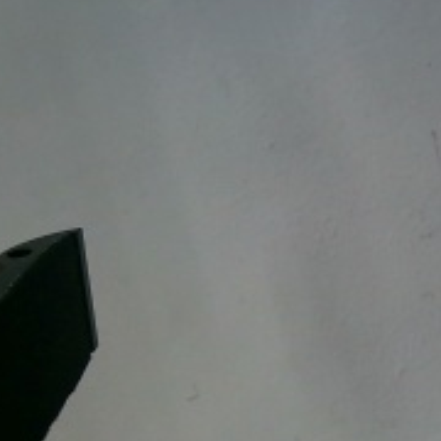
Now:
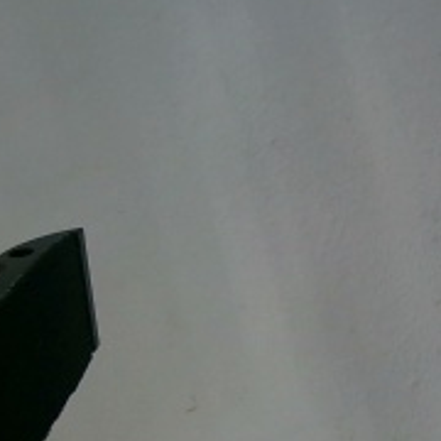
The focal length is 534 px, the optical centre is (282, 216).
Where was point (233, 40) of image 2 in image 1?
[234, 47]
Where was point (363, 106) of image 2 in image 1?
[357, 112]
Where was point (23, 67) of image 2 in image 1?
[28, 70]
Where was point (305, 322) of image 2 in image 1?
[299, 314]
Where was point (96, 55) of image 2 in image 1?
[101, 59]
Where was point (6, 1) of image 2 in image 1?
[11, 5]
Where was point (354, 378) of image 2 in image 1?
[345, 366]
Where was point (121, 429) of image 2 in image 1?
[123, 418]
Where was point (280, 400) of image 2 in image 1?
[276, 388]
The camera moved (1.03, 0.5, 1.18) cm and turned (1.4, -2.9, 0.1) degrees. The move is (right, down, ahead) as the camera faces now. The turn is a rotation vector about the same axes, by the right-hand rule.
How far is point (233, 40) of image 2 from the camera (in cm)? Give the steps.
In image 1: (234, 47)
Lens distortion: small
Without the rotation = (234, 47) rotated by (-1.4, 2.9, -0.1) degrees = (261, 62)
Shift in x = 261 - 233 = 28 px
Pixels from centre = 261 - 282 = -21 px
Depth = (focal length × move right - pixels from centre × move ahead) / shift = (534 × 1.03 - (-21) × 1.18) / 28 = (550.02 - (-24.78)) / 28 = 574.8 / 28 = 20.5 cm
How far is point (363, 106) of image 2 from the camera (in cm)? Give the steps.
In image 1: (357, 112)
Lens distortion: small
Without the rotation = (357, 112) rotated by (-1.4, 2.9, -0.1) degrees = (384, 125)
Shift in x = 384 - 363 = 21 px
Pixels from centre = 384 - 282 = 102 px
Depth = (focal length × move right - pixels from centre × move ahead) / shift = (534 × 1.03 - 102 × 1.18) / 21 = (550.02 - 120.36) / 21 = 429.66 / 21 = 20.5 cm
